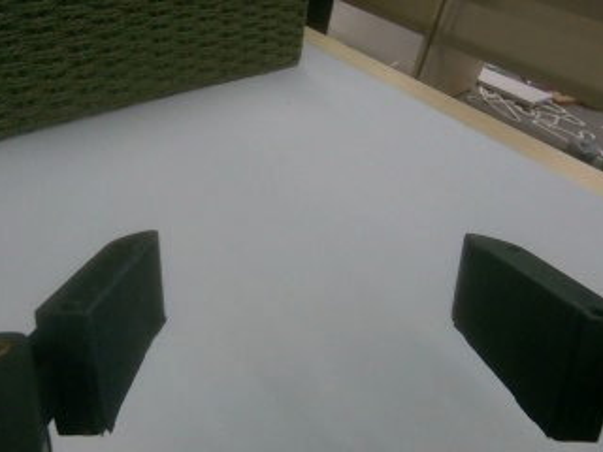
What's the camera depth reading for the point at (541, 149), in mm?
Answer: 473
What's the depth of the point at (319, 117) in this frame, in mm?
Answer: 412
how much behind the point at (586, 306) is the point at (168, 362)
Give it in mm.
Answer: 134
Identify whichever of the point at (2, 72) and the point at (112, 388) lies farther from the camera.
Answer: point at (2, 72)
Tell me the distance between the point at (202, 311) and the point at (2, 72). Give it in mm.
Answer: 244
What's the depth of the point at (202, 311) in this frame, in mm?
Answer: 231
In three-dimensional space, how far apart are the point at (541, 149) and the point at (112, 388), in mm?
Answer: 515
